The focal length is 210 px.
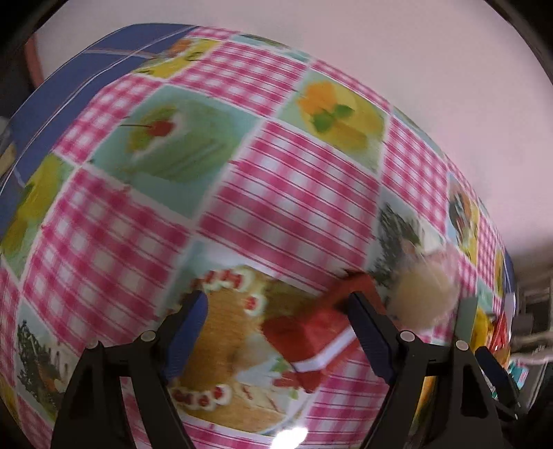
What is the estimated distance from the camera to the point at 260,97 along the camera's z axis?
0.594 feet

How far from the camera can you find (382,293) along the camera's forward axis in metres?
0.157

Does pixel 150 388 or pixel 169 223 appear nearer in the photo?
pixel 150 388

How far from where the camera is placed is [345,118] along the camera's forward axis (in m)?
0.200

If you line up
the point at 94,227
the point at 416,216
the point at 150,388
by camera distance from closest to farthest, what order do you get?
1. the point at 150,388
2. the point at 94,227
3. the point at 416,216

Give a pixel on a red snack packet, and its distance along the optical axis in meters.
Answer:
(310,331), 0.109 meters

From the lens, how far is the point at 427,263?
5.51 inches

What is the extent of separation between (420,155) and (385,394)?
0.284 meters

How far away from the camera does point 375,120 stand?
21.2 centimetres

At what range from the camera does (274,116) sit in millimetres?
178

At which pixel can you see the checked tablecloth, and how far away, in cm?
(293, 192), 15.9 cm

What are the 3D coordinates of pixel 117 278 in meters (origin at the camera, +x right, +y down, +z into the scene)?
(-0.102, 0.027, 0.107)

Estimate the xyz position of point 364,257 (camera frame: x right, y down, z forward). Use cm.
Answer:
(7.2, 1.7, 16.1)

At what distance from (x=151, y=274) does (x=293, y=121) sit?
17.6 centimetres

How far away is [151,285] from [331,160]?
175mm

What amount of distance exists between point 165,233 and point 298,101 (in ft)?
0.596

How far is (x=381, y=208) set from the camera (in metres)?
0.181

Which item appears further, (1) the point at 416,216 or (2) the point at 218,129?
(1) the point at 416,216

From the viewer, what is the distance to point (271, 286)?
13.5 cm
